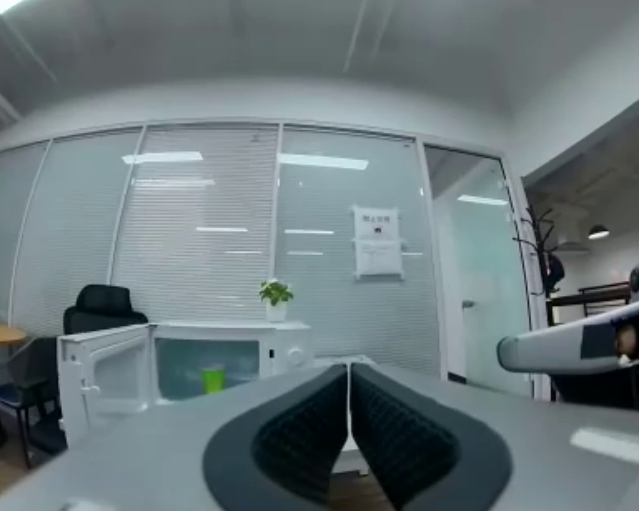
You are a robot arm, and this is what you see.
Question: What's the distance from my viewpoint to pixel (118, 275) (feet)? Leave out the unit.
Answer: 4.8

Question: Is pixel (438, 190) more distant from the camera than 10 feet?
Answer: No.

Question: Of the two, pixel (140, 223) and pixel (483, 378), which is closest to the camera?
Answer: pixel (140, 223)

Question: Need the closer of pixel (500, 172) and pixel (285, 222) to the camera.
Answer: pixel (285, 222)

